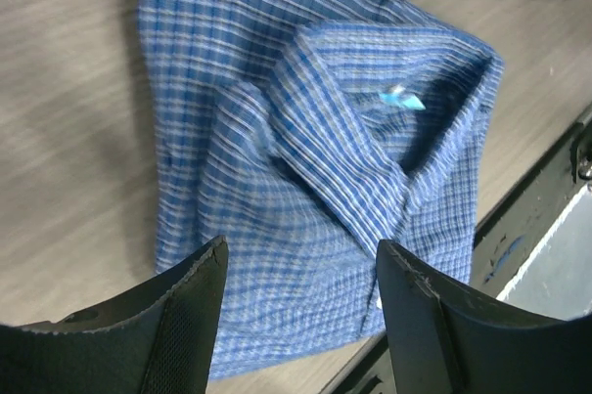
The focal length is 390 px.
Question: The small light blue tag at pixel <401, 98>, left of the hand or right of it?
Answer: Right

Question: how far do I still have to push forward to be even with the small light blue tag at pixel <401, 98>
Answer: 10.4 centimetres

